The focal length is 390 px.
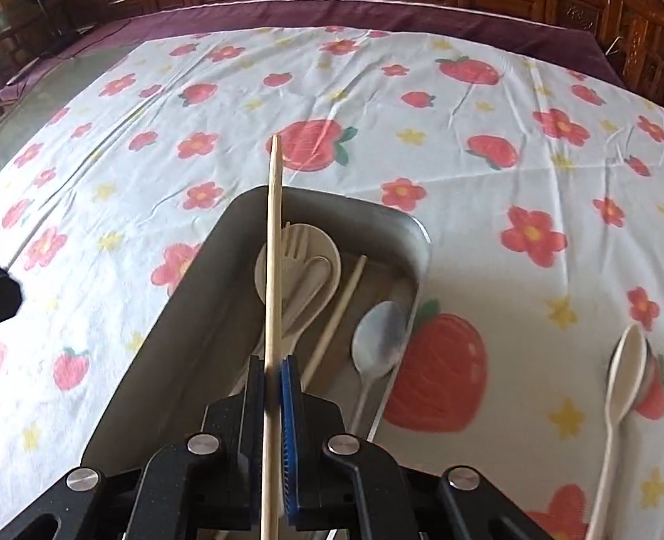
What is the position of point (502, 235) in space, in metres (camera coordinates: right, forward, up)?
(0.127, 0.267, 0.025)

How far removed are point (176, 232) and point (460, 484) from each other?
27.8cm

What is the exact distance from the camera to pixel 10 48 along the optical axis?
964 mm

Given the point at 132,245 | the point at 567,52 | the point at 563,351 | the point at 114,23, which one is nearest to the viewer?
the point at 563,351

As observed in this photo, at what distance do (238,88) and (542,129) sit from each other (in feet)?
1.14

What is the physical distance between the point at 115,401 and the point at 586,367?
0.27 meters

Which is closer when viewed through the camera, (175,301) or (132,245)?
(175,301)

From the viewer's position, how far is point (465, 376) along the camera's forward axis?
21.1 cm

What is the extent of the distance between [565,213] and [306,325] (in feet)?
0.76

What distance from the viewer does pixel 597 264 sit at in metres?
0.25

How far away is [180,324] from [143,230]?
134 mm

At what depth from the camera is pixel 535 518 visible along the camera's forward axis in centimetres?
15.8

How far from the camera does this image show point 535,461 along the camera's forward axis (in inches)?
6.96

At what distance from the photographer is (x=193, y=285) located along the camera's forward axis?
0.20m

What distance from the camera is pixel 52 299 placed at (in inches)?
10.17

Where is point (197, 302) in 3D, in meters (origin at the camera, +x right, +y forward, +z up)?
(-0.077, 0.212, -0.019)

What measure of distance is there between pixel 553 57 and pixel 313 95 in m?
0.67

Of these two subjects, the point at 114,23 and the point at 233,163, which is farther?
the point at 114,23

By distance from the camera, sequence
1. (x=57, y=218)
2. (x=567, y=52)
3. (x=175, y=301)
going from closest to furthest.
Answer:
(x=175, y=301)
(x=57, y=218)
(x=567, y=52)

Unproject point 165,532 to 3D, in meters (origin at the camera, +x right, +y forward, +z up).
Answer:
(-0.026, 0.049, -0.045)

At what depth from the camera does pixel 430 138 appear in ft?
1.09

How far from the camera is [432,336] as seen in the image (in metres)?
0.23
